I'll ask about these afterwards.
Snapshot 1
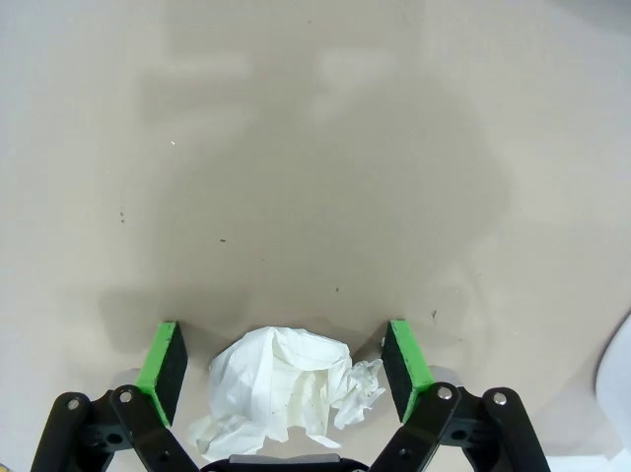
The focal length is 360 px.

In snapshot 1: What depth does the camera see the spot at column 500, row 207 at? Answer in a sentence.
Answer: Seen from the camera, the spot at column 500, row 207 lies at a depth of 11.8 cm.
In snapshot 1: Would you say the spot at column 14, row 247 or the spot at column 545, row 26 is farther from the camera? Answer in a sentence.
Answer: In terms of distance to the camera, between the spot at column 14, row 247 and the spot at column 545, row 26 the larger belongs to the spot at column 14, row 247.
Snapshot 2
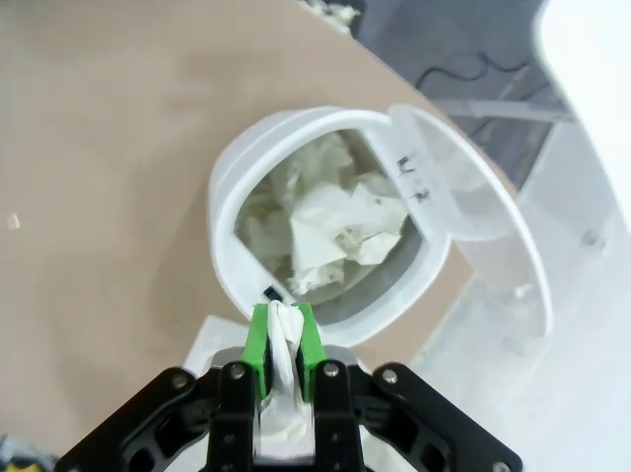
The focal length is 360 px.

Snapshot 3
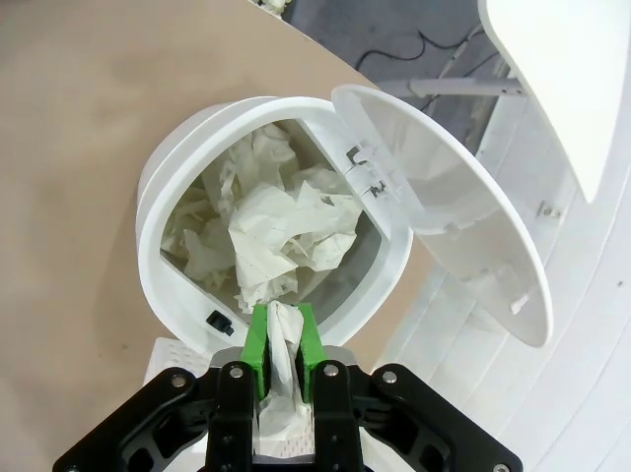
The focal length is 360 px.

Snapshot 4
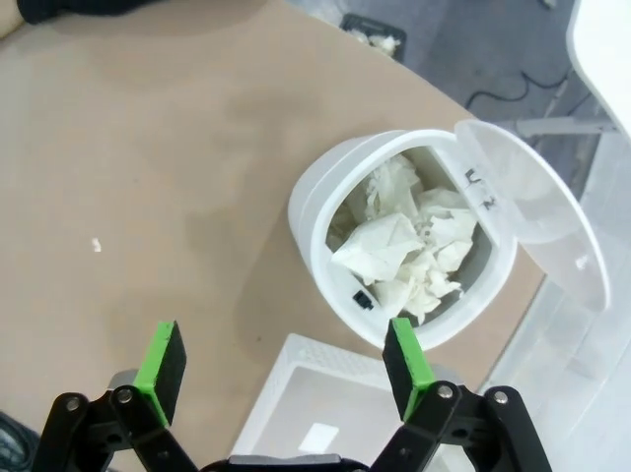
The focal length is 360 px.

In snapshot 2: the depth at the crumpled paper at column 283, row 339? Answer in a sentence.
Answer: From where the picture was taken, the crumpled paper at column 283, row 339 is about 13.0 cm away.
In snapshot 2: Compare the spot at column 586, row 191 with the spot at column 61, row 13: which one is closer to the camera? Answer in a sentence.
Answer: Between the spot at column 586, row 191 and the spot at column 61, row 13, the lens is nearest to the spot at column 61, row 13.
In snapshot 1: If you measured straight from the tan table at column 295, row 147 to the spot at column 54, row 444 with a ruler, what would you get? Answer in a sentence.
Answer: Measured in 3D, the distance from the tan table at column 295, row 147 to the spot at column 54, row 444 is 11.0 cm.
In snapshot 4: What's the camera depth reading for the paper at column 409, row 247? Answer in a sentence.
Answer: The range from the camera to the paper at column 409, row 247 is 22.4 cm.
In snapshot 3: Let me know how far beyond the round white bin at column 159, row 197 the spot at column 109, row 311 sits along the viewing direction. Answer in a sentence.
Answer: How much farther the spot at column 109, row 311 is than the round white bin at column 159, row 197 from the camera: 13.1 cm.
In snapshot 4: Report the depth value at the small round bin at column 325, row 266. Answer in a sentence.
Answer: Relative to the camera, the small round bin at column 325, row 266 sits at a depth of 20.2 cm.
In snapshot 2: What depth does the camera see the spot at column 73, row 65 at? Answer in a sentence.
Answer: Along the camera's viewing axis, the spot at column 73, row 65 is 21.5 cm out.
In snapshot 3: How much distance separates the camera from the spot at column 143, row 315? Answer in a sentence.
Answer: The z-distance from the camera to the spot at column 143, row 315 is 27.4 cm.
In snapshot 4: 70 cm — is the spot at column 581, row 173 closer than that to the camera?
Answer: No
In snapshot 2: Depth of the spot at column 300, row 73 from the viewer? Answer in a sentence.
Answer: From the lens, the spot at column 300, row 73 is about 27.7 cm away.
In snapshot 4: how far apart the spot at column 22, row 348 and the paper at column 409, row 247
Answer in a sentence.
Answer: The segment joining the spot at column 22, row 348 and the paper at column 409, row 247 has a length of 43.2 cm.
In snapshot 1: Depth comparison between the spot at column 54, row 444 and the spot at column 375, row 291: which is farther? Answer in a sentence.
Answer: Of the spot at column 54, row 444 and the spot at column 375, row 291, the one farther from the camera is the spot at column 375, row 291.
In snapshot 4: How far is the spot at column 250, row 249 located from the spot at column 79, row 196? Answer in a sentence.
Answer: Going straight from the spot at column 250, row 249 to the spot at column 79, row 196 covers 17.5 cm.
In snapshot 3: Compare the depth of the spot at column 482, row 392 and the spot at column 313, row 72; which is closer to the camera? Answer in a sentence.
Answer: Of the spot at column 482, row 392 and the spot at column 313, row 72, nearest the camera position is the spot at column 313, row 72.
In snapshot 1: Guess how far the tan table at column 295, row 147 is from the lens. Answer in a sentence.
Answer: The photo places the tan table at column 295, row 147 at a depth of 10.5 cm.
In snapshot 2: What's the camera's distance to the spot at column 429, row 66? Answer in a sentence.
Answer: The spot at column 429, row 66 has a depth from the camera of 121.6 cm.
